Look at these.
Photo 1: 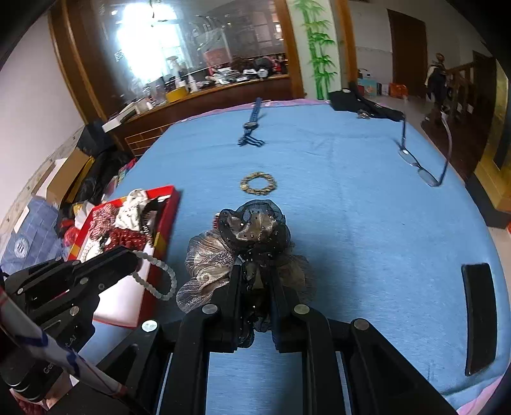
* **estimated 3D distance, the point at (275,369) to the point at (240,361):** 3.9 centimetres
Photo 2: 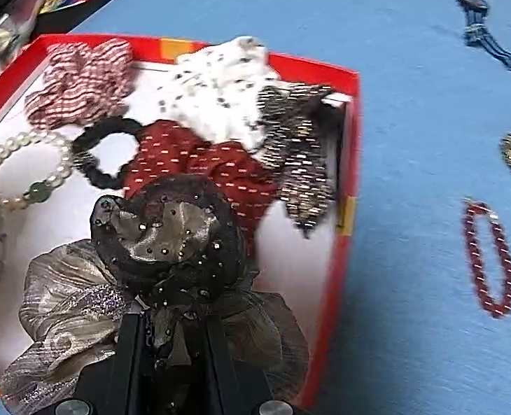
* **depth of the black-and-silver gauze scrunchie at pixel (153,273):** 12.5 centimetres
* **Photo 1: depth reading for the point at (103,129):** 99.1 centimetres
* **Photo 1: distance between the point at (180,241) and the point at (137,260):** 16.5 centimetres
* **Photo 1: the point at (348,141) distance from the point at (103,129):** 150.5 centimetres
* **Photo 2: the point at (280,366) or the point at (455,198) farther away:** the point at (455,198)
